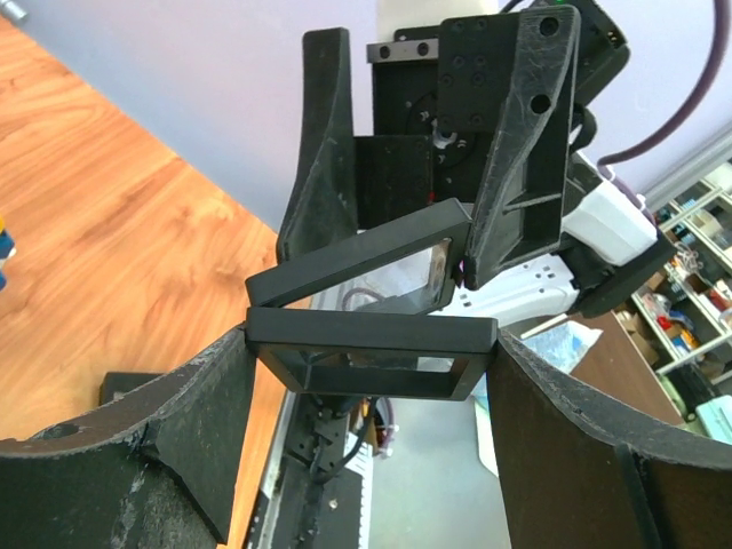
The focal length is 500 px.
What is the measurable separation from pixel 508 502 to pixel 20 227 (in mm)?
486

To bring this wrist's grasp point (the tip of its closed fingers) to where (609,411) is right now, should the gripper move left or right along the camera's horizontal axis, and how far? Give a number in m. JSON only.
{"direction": "right", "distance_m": 0.040}

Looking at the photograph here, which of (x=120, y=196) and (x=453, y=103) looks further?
(x=120, y=196)

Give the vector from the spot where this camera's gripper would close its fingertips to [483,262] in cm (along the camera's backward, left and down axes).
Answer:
(-1.9, -3.8, -2.3)

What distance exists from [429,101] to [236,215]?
19.81 inches

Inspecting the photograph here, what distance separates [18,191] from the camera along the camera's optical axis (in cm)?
46.9

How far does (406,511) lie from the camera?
564 mm

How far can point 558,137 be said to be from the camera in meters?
0.207

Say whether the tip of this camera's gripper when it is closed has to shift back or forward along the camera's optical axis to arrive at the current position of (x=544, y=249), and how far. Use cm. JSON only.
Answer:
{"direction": "forward", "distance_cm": 6.7}

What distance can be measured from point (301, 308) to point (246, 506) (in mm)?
362

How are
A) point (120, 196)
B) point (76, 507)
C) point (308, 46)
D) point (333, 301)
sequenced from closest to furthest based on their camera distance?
1. point (76, 507)
2. point (333, 301)
3. point (308, 46)
4. point (120, 196)

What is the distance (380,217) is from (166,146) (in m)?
0.536

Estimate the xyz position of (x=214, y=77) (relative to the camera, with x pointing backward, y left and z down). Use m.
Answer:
(-0.700, 0.213, -0.278)

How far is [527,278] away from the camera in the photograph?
53.7 centimetres

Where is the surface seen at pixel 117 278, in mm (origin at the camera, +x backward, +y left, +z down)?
(-487, 243, 4)

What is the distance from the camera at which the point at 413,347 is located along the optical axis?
5.13 inches

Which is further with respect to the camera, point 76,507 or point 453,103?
point 453,103

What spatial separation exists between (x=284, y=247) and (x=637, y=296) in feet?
16.257

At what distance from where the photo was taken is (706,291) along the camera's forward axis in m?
4.142

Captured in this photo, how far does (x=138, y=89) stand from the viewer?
0.713 metres

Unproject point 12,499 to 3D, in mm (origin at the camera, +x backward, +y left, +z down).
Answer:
(-49, 35, 22)

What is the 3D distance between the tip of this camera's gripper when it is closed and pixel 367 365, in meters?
0.026

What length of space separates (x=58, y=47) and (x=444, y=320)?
78.3 centimetres

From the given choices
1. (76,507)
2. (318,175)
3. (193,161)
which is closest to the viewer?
(76,507)

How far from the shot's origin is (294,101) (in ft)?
2.340

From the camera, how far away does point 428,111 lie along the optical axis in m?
0.248

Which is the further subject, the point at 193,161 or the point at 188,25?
the point at 193,161
